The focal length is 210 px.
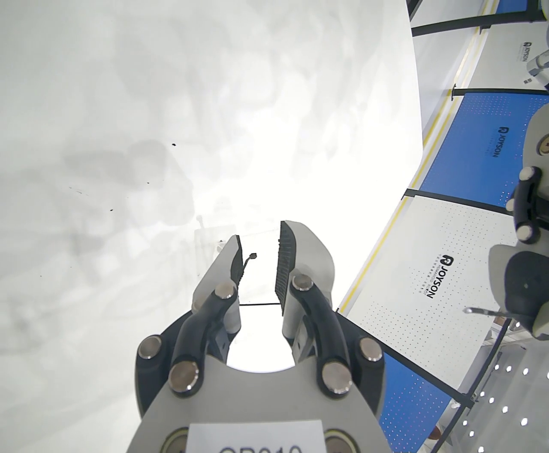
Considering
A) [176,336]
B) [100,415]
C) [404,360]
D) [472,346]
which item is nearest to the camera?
[176,336]

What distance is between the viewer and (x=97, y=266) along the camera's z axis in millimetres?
141

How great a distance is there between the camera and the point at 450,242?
4.614 feet

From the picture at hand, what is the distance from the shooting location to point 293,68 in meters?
0.177

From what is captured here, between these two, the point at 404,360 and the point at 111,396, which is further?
the point at 404,360

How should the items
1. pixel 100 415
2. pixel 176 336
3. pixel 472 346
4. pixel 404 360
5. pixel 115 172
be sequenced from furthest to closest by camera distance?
pixel 404 360
pixel 472 346
pixel 100 415
pixel 115 172
pixel 176 336

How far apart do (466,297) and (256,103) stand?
181.9cm

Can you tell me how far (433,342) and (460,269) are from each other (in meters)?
0.521

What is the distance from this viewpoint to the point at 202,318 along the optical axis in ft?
0.247

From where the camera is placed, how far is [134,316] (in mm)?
171

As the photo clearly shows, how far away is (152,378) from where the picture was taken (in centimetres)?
6.3

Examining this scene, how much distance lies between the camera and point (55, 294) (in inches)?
5.11

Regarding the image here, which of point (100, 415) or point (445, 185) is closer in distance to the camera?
point (100, 415)

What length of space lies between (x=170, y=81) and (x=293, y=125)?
4.51 inches

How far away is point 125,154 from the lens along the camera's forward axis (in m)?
0.128

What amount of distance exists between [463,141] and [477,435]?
18.567 feet

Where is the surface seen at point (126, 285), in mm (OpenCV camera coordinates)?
(-107, 44, 159)

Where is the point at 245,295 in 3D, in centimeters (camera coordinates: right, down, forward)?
(-2.7, 8.2, 25.1)

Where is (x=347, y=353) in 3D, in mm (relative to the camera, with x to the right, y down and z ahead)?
(25, 39, 64)

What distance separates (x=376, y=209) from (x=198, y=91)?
36.7 cm

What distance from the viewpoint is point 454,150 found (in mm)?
1569

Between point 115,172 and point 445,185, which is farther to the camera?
point 445,185

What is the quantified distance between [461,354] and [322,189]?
1768mm
